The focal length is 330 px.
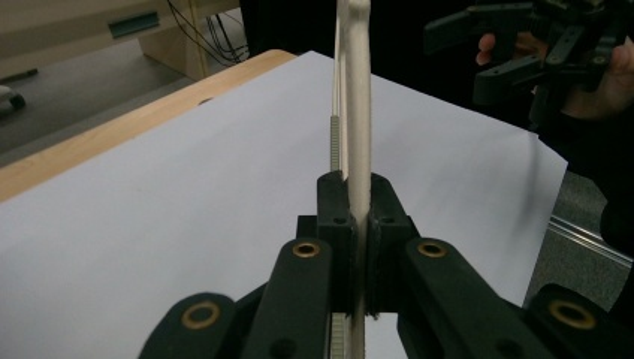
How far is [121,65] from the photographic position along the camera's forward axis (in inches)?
72.60

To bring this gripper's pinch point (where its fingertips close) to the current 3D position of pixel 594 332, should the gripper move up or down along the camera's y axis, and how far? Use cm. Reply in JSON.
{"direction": "down", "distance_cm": 1.7}

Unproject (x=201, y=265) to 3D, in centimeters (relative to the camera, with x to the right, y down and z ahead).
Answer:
(-11.4, 8.4, 31.6)

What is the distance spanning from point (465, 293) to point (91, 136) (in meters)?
0.56

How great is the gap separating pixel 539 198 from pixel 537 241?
0.07 m

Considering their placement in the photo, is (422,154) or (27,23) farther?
(27,23)

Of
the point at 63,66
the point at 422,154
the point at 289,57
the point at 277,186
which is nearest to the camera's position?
the point at 277,186

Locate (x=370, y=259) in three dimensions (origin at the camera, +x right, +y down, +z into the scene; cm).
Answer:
(1.3, 2.0, 8.3)

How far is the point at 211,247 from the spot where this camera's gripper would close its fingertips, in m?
0.26

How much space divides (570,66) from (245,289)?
1.000 feet

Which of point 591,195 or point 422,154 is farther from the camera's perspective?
point 591,195

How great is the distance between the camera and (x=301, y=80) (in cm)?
58.6

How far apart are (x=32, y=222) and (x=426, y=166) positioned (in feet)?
1.52

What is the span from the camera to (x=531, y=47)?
11.06 inches

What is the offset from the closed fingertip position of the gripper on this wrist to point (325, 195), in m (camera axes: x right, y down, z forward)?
(-0.007, -0.003, -0.020)

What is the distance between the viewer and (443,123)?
0.51 metres

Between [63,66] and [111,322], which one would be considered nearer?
[111,322]

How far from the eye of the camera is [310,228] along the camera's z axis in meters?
0.09

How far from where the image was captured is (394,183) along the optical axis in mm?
409

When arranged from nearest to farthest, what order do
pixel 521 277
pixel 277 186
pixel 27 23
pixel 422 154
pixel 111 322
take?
pixel 111 322 < pixel 521 277 < pixel 277 186 < pixel 422 154 < pixel 27 23

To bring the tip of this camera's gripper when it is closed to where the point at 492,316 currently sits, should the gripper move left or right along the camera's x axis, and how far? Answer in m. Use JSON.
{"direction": "right", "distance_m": 0.019}

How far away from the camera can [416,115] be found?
521 mm

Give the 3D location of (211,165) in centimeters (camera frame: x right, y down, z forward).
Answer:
(-13.6, -1.9, 41.7)

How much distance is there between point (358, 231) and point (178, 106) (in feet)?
1.76

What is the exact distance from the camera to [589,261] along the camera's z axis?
3.467ft

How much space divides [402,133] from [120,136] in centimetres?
42.1

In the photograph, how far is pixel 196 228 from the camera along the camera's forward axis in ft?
1.14
